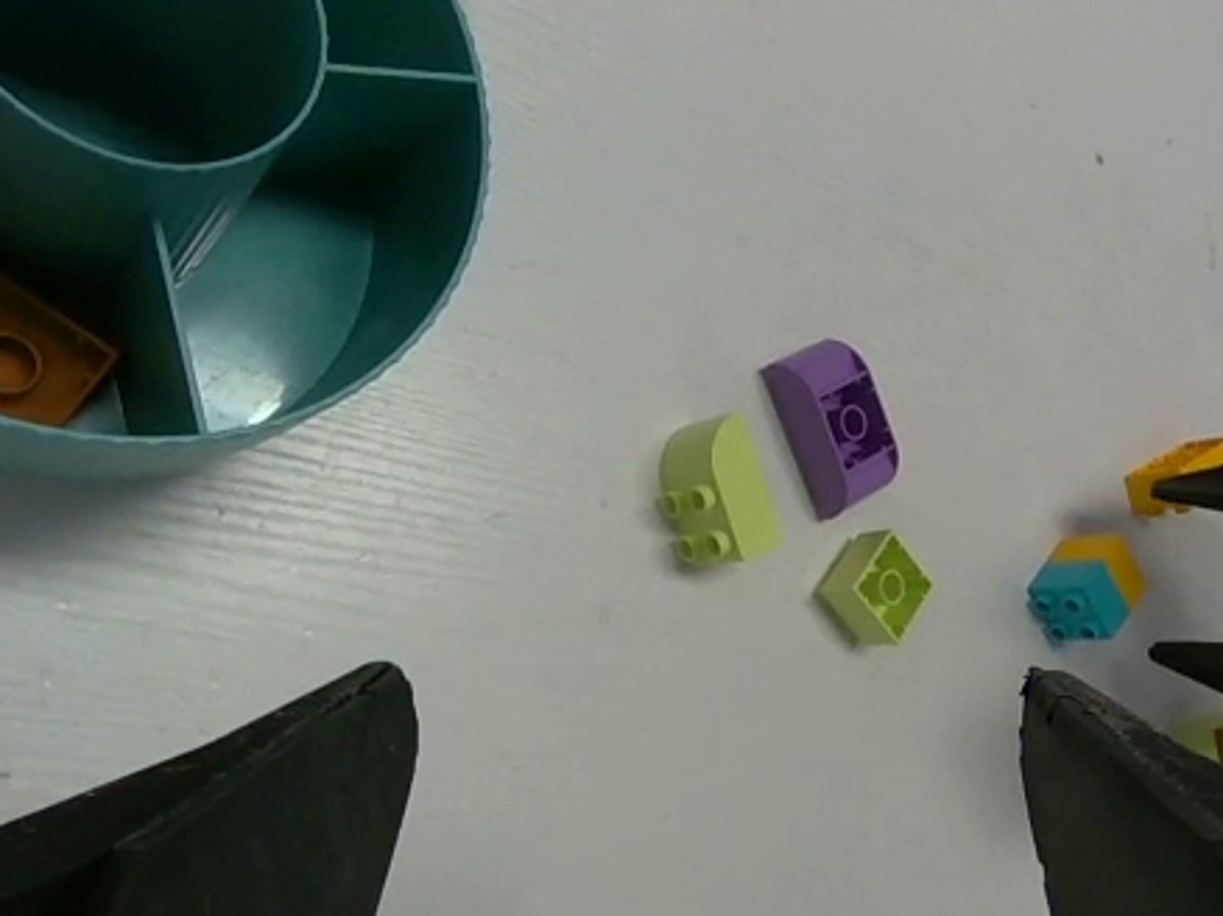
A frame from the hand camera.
Prompt: Pulling the purple brick located at (825,397) to centre it in the picture: is the leading edge its right or left side?
Response: left

Prompt: Starting at the purple brick located at (825,397) and applying the offset to the cyan lego brick located at (1073,599) twice, on which side of the cyan lego brick located at (1073,599) do you land, left or right?
Response: right

Prompt: If this photo were cut into a left photo and a right photo, which one, left or right, would the cyan lego brick located at (1073,599) mostly be missing from?
Response: left

